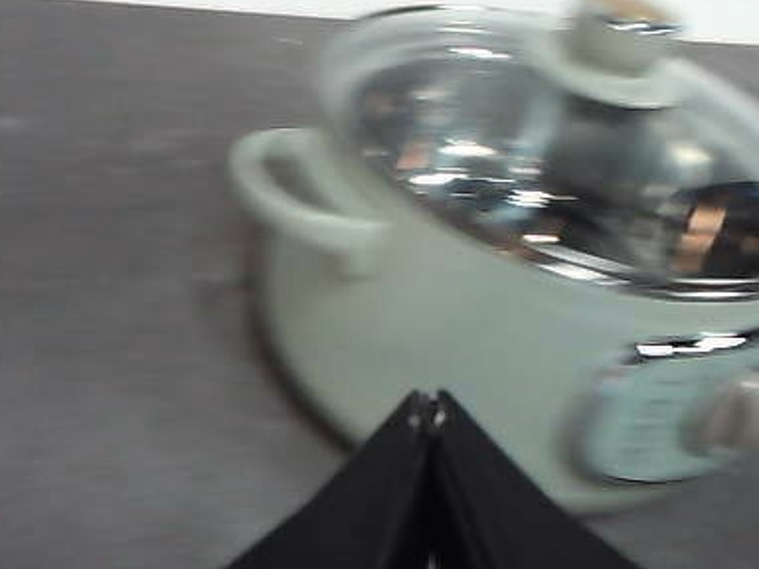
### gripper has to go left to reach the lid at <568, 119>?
no

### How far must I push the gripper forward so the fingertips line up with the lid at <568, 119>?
Estimated 10.5 in.

